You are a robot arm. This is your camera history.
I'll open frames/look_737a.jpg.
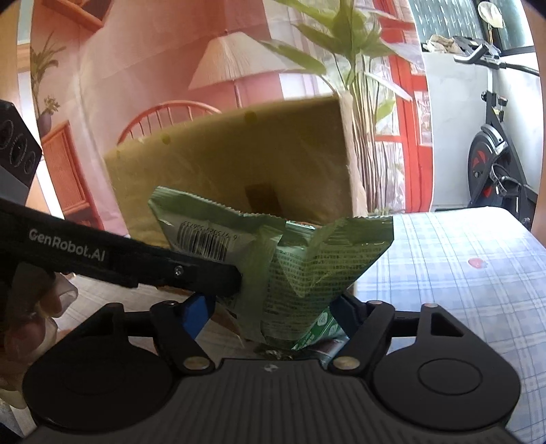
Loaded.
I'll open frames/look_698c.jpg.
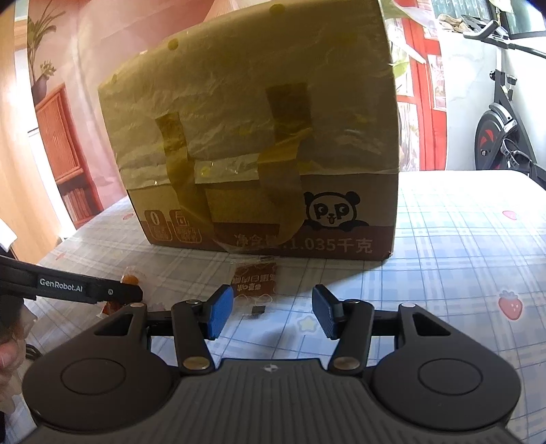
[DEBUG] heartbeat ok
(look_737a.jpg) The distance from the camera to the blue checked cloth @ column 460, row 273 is twenty-six centimetres.
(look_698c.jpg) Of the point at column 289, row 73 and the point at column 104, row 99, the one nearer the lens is the point at column 289, row 73.
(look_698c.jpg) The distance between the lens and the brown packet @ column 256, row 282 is twenty-two centimetres.
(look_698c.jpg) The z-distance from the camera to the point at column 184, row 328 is seven centimetres.
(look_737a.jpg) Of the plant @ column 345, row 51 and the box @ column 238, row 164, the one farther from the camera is the plant.
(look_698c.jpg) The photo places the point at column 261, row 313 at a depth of nineteen centimetres.
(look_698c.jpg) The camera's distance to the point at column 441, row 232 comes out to twenty-two centimetres.
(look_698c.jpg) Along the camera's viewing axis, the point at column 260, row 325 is eighteen centimetres out.
